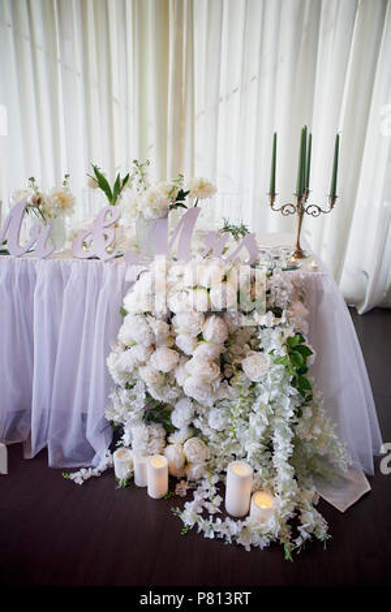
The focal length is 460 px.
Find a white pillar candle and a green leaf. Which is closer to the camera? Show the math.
White pillar candle: pixel (239, 488), depth ≈ 144.6 cm
Green leaf: pixel (103, 184), depth ≈ 165.6 cm
Comparison: 144.6 < 165.6
Answer: white pillar candle
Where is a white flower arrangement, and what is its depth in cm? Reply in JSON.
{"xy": [224, 399], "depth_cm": 156.5}
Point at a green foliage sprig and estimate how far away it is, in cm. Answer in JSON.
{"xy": [297, 366], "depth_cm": 140.3}
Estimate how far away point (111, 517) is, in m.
1.480
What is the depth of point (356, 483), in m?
1.628
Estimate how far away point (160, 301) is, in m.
1.508
